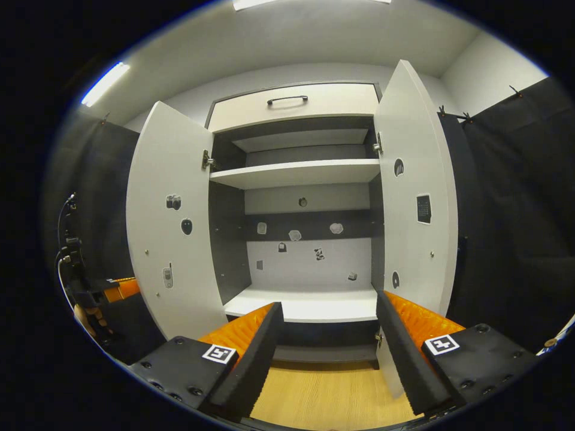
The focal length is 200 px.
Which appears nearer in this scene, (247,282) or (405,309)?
(405,309)

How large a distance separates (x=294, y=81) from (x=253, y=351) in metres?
1.493

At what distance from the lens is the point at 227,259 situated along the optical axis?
0.533 meters

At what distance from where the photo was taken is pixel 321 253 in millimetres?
625

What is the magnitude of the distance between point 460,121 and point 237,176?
111.8 cm

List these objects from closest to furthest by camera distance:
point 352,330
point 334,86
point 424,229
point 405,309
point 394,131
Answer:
point 405,309
point 424,229
point 394,131
point 334,86
point 352,330

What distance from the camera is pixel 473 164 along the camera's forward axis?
21.17 inches

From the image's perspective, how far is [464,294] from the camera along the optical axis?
0.517 m

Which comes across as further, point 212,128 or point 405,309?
point 212,128

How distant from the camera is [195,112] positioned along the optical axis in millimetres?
1032

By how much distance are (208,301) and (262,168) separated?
38.5 cm

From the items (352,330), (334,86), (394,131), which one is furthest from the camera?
(352,330)

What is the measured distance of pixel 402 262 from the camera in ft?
0.822

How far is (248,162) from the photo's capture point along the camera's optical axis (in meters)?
0.654

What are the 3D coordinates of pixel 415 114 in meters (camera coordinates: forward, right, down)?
(0.162, 0.145, -0.143)

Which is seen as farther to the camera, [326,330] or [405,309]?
[326,330]

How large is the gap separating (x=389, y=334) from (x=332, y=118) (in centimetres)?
44.9

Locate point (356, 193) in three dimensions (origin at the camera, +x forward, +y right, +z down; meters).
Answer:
(0.600, 0.225, -0.084)

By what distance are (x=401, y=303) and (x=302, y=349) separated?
56.9cm

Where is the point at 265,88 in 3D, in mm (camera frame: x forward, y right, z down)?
(397, -78, -376)

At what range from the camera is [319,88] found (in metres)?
0.369

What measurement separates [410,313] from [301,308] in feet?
1.394

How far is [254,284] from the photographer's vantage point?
2.197 ft
